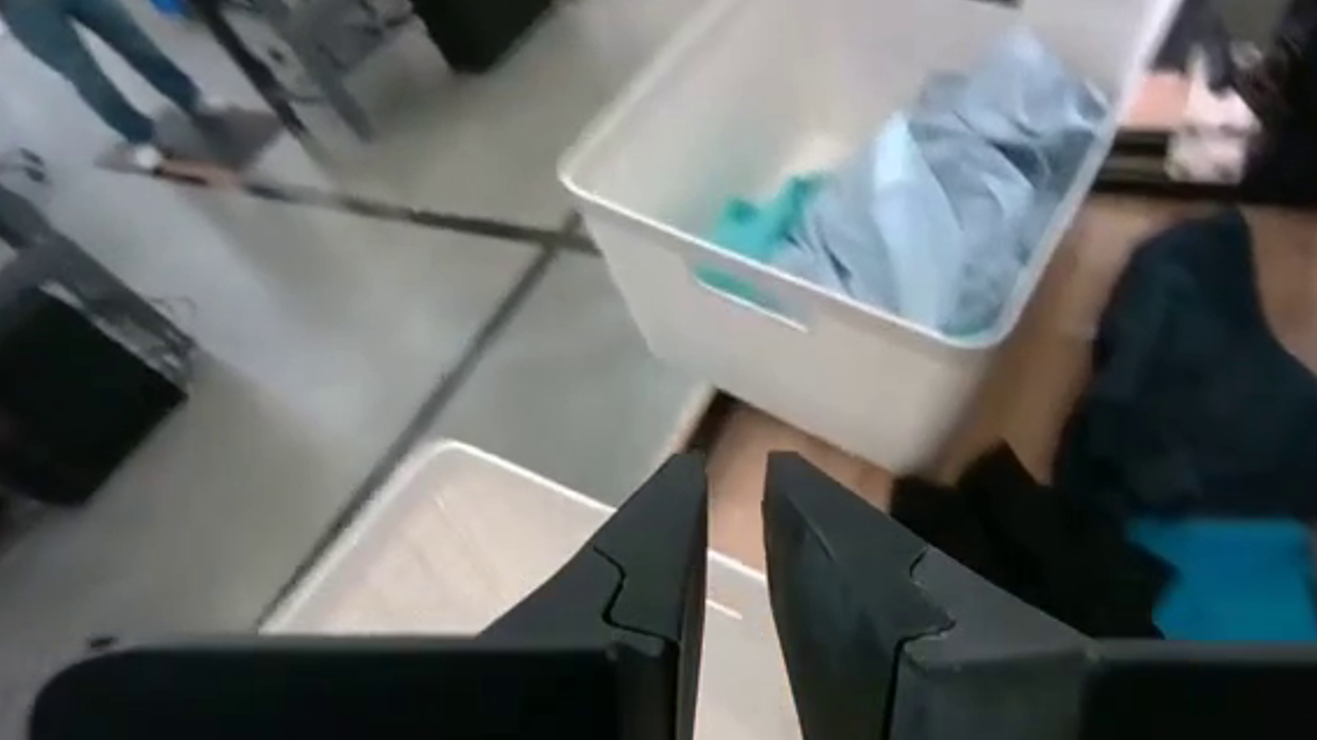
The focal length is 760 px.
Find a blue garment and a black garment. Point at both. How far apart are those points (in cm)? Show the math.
Blue garment: pixel (1239, 594), depth ≈ 45.2 cm
Black garment: pixel (1197, 436), depth ≈ 49.3 cm
Gap in the image plane ≈ 9.2 cm
Depth gap = 49.3 - 45.2 = 4.1 cm
Total distance = sqrt(gap in the image plane^2 + depth gap^2) = sqrt(9.2^2 + 4.1^2) = 10.1 cm
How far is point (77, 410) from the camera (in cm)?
227.1
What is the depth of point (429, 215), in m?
2.839
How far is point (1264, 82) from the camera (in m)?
0.600
